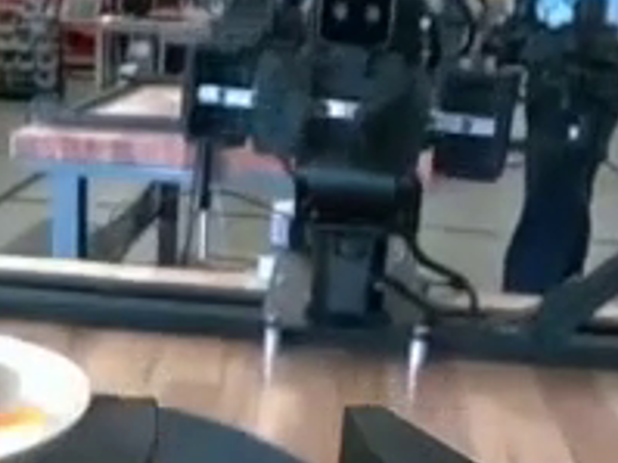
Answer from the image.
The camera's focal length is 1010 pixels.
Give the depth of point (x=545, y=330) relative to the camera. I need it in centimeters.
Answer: 76.2 cm
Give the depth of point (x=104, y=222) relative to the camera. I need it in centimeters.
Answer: 214.2 cm
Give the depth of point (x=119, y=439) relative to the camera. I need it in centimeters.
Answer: 9.3 cm
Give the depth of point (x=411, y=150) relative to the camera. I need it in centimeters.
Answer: 58.3 cm
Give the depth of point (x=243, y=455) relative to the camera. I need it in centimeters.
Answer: 56.2 cm
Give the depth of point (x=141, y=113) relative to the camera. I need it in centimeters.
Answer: 209.3 cm
